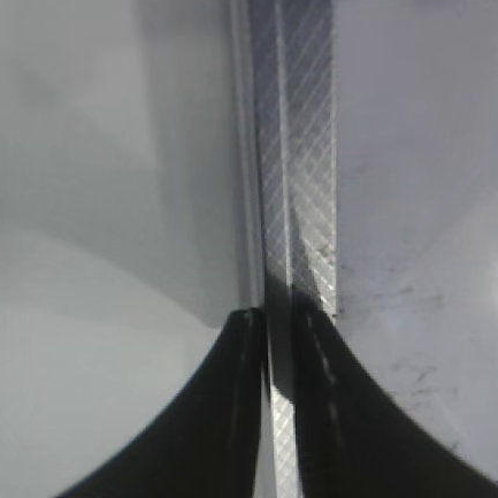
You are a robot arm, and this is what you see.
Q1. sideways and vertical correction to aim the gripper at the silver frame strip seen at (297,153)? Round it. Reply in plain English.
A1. Slide 0 cm to the right and 4 cm up.

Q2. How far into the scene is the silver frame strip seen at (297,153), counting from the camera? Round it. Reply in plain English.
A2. Roughly 11 cm.

